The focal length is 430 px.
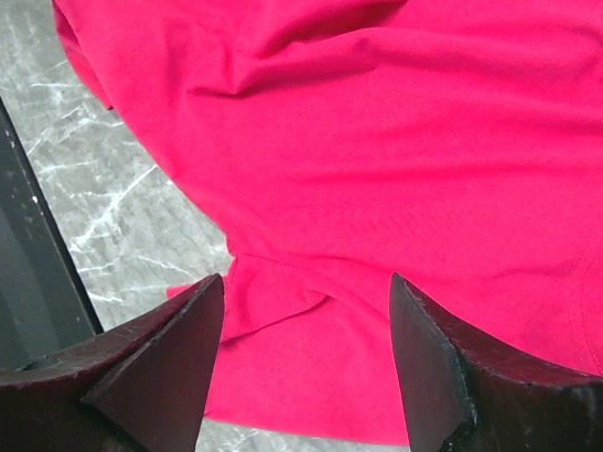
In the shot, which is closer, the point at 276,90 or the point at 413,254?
the point at 413,254

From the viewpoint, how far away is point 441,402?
8.3 centimetres

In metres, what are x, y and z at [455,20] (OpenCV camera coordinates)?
(0.100, -0.133, 0.277)

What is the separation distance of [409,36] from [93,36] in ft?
0.739

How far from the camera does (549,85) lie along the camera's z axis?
0.261 metres

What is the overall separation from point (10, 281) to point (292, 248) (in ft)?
0.815

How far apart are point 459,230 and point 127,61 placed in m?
0.263

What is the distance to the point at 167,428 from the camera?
0.097 meters

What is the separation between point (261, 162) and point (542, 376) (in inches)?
10.30

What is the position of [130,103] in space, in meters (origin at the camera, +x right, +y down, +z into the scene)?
(-0.123, -0.088, 0.317)

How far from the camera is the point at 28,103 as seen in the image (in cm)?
37.0

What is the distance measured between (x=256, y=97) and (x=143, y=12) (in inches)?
4.28

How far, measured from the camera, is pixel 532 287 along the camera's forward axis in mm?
258

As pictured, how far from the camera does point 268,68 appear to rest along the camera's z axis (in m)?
0.297

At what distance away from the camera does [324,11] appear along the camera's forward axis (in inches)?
11.04

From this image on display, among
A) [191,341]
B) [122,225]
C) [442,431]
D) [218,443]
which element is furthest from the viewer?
[122,225]

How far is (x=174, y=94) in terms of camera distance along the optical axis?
1.068ft

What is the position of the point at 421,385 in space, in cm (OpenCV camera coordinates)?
(2.8, 3.7, 9.9)

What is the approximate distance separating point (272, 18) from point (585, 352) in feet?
0.945

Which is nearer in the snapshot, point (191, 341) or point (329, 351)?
point (191, 341)

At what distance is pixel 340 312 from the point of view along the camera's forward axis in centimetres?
29.2

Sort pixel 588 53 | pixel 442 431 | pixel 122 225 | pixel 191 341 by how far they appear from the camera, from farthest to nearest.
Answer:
1. pixel 122 225
2. pixel 588 53
3. pixel 191 341
4. pixel 442 431

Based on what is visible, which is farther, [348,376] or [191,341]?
[348,376]
